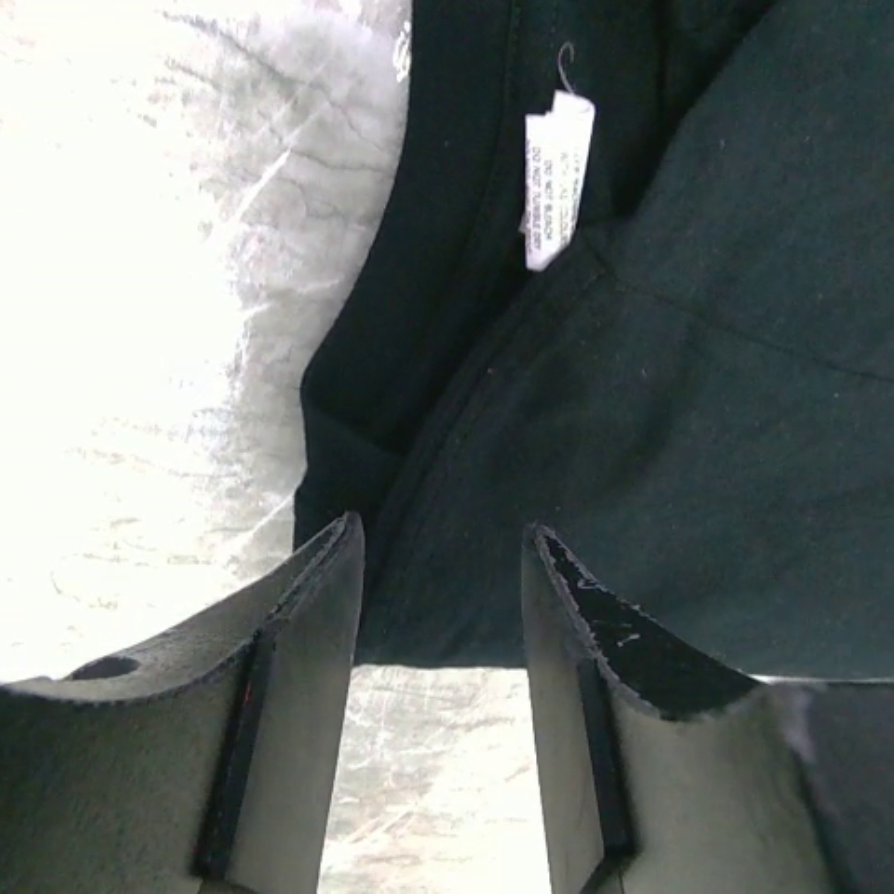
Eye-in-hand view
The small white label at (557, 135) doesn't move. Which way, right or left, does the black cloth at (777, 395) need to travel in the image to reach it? Left
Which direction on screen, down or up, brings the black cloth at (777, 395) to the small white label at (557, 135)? Up
